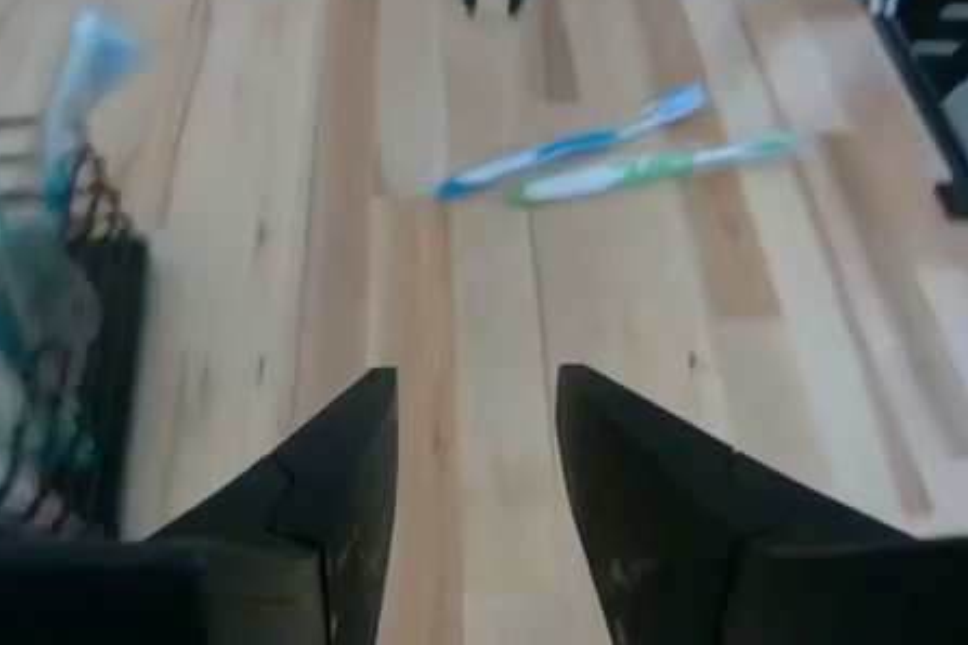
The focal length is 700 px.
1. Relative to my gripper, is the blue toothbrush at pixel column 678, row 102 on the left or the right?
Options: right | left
right
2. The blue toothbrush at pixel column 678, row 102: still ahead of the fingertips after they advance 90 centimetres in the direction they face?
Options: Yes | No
No
